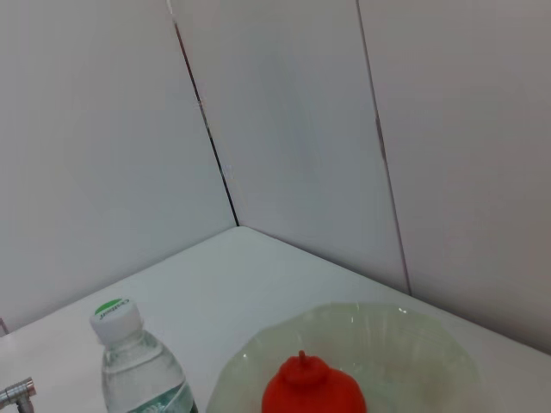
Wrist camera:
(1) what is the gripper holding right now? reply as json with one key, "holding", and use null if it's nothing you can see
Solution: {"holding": null}
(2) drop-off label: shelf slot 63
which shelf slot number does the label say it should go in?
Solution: slot 63
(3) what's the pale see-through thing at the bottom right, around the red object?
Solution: a translucent plate
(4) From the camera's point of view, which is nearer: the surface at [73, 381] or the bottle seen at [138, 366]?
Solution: bottle seen at [138, 366]
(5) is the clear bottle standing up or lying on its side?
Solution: standing upright
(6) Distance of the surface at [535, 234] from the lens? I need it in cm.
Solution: 45.3
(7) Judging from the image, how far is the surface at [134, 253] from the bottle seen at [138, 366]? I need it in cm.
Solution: 50.1
